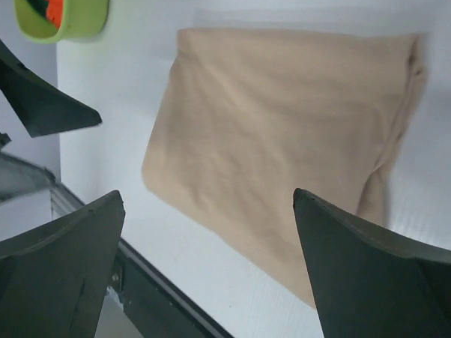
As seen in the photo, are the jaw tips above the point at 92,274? yes
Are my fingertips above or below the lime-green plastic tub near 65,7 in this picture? below
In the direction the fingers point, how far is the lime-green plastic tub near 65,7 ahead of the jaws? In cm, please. 35.5
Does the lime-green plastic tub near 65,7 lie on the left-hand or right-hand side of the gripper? left
